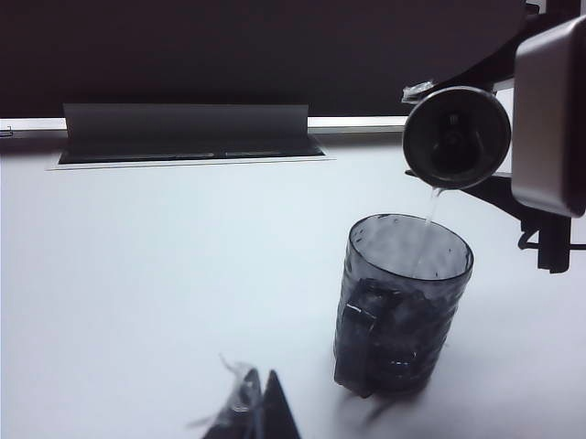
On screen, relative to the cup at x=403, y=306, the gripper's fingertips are lower.
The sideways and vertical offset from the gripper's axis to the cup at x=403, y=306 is 0.066 metres right and 0.078 metres down.
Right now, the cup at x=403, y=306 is 0.156 metres from the gripper tips.
